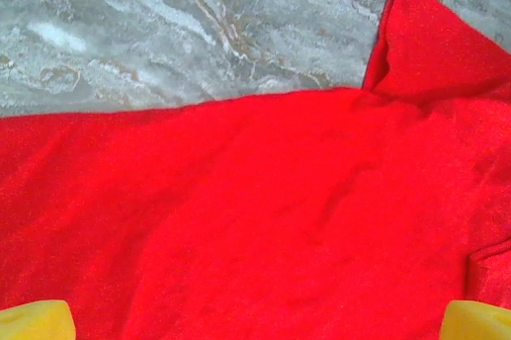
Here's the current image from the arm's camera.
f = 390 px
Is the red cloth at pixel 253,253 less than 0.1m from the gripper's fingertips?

no

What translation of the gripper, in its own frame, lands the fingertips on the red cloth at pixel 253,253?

0.001m to the left; 0.097m down; 0.159m forward

